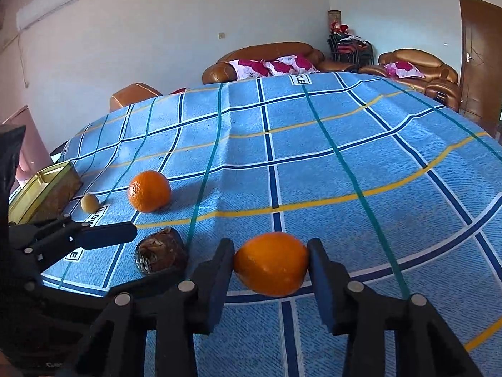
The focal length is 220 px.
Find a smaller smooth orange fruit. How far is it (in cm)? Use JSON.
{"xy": [272, 263], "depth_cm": 9.9}
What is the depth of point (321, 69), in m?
2.795
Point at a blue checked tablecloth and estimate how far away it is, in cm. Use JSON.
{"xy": [338, 170], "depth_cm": 22.1}
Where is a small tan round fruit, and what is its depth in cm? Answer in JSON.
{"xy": [89, 202], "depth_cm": 21.7}
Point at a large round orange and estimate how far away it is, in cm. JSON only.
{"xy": [149, 191], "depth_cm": 18.9}
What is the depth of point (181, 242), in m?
0.157
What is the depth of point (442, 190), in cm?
15.1
